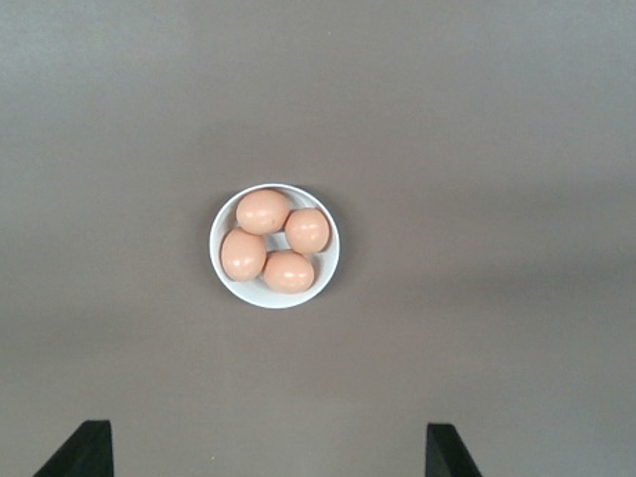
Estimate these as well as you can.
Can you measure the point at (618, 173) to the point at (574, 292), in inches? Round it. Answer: 5
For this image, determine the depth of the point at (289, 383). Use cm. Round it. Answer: 58
